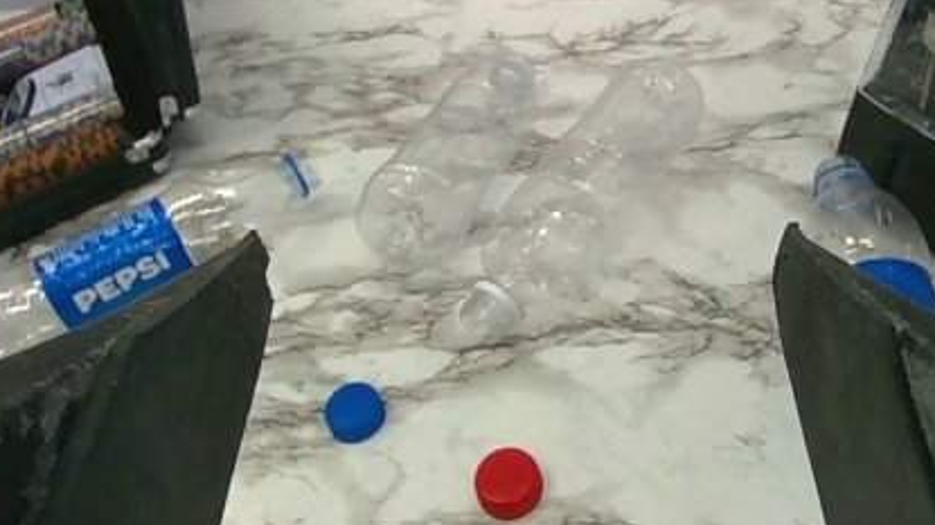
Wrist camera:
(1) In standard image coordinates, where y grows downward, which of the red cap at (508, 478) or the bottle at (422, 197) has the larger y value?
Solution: the red cap
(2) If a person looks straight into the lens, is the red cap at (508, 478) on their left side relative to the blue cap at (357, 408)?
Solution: yes
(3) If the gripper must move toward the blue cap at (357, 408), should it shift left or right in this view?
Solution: left
